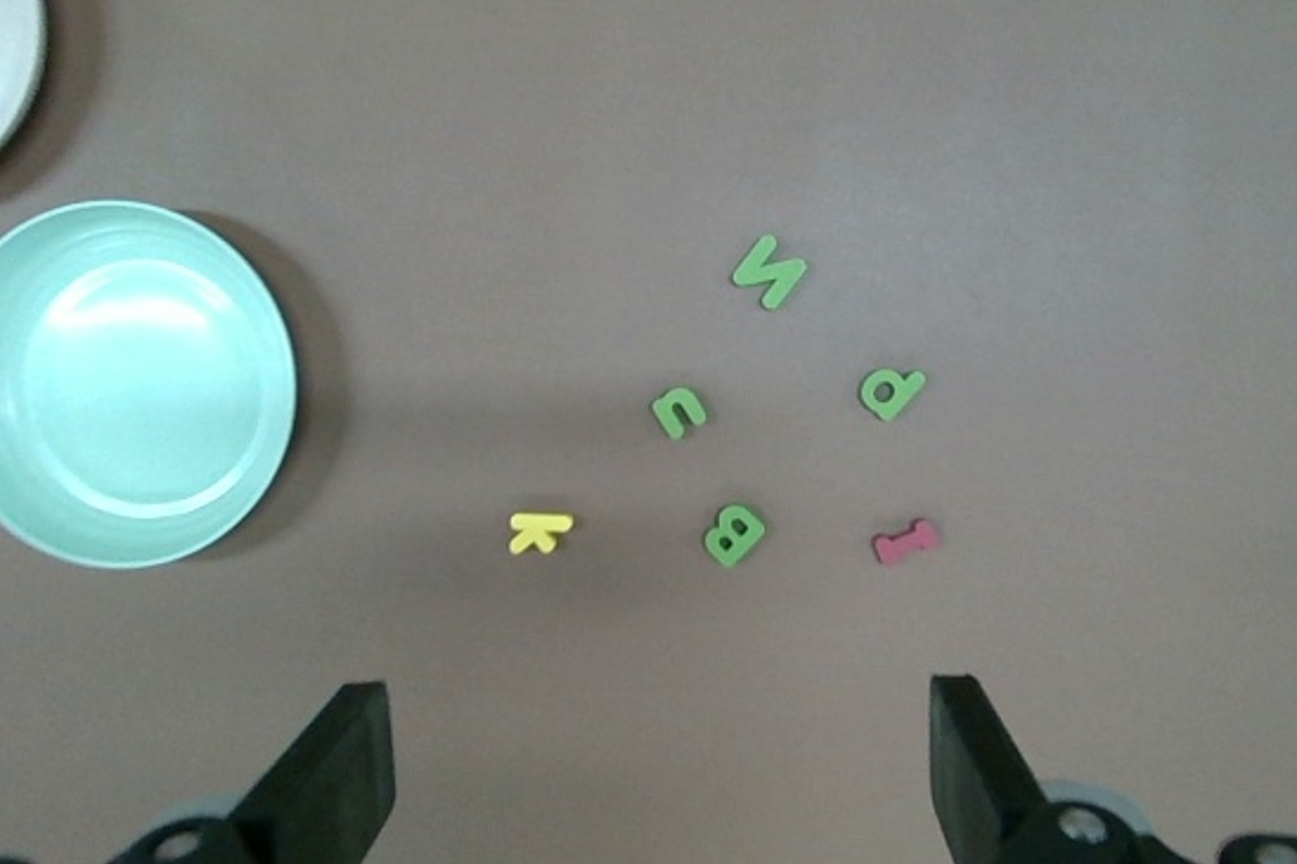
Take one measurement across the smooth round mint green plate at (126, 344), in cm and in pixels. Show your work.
True size ≈ 19.7 cm
Opposite edges: (127, 202), (127, 566)
Apparent size = 566 − 202 = 364 px
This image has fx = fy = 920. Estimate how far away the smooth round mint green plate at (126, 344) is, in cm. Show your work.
Depth = focal length × true size ÷ apparent size = 920 × 19.7 ÷ 364 = 49.8 cm
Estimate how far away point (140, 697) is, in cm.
52.2
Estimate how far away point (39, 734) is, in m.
0.53
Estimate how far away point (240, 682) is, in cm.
51.9
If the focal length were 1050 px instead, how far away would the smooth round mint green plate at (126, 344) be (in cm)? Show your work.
Depth = focal length × true size ÷ apparent size = 1050 × 19.7 ÷ 364 = 56.8 cm
